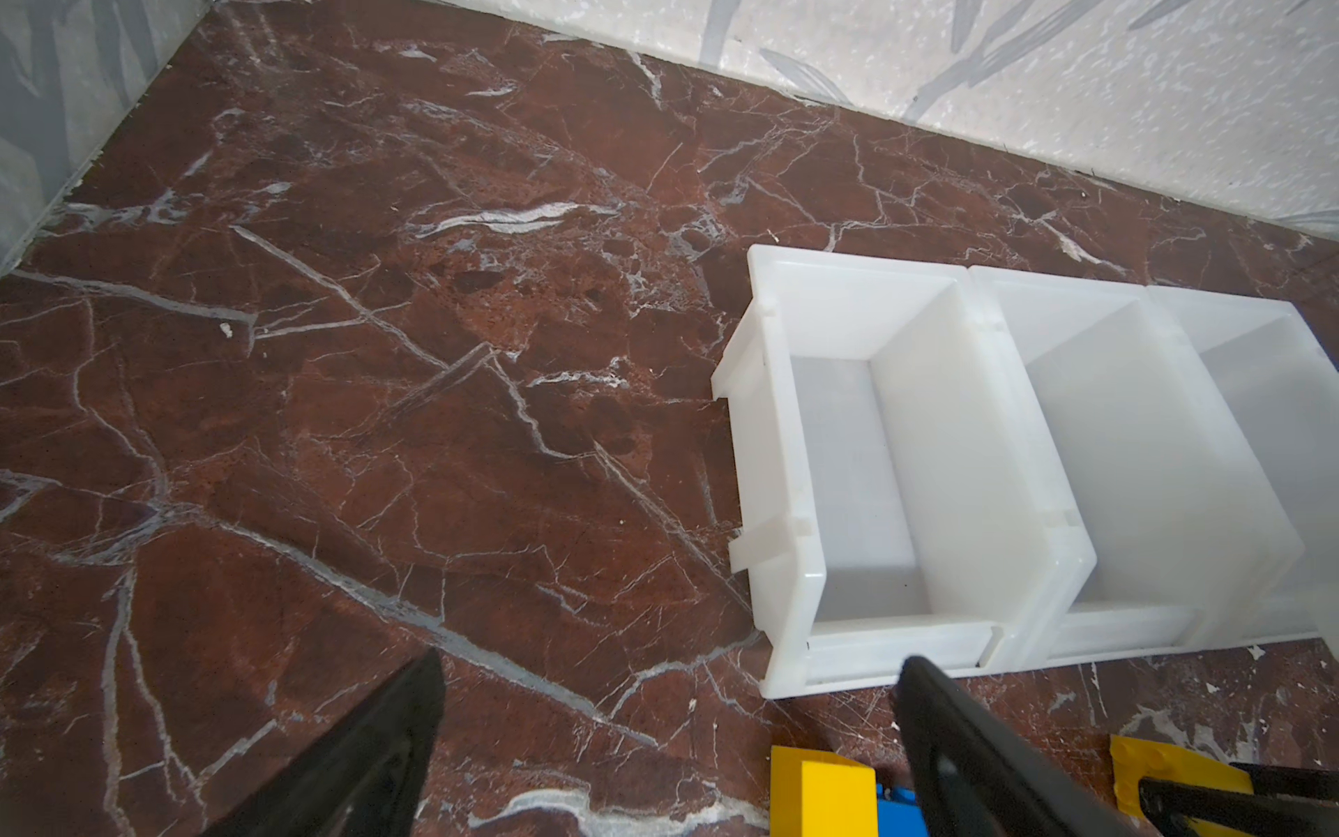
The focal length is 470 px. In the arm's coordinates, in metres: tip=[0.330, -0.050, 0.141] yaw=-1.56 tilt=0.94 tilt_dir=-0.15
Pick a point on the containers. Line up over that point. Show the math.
Containers: pixel (789, 450)
Spot straight below the gripper: (603, 671)
Gap right in the picture ≈ 0.059 m
Gap up in the picture ≈ 0.071 m
Picture right, in the arm's axes = (cos(yaw), sin(yaw)) = (cos(-1.56), sin(-1.56)) = (0.011, -1.000)
Picture up, in the arm's axes = (-sin(yaw), cos(yaw)) = (1.000, 0.011)
Move = gap right * picture right + gap up * picture up = 0.059 * (0.011, -1.000) + 0.071 * (1.000, 0.011) = (0.072, -0.058) m
Goal = tip + move = (0.330, -0.050) + (0.072, -0.058) = (0.402, -0.108) m
Length of the move = sqrt(0.072^2 + (-0.058)^2) = 0.092 m
Lined up before the move (within 0.02 m)? 0.092 >= 0.02, so no
